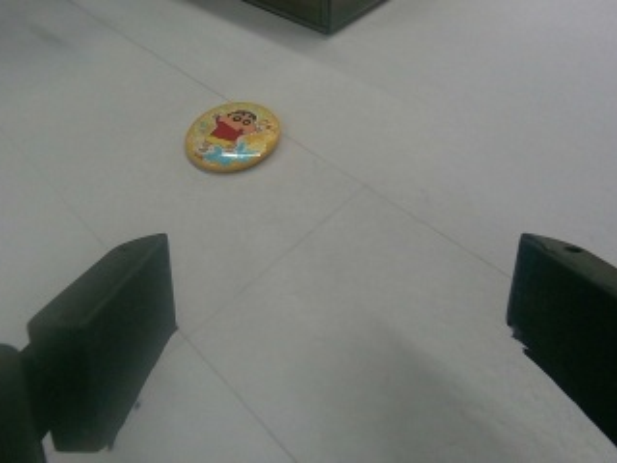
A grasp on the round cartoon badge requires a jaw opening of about 4.2 cm.
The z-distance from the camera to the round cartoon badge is 18.9 cm.
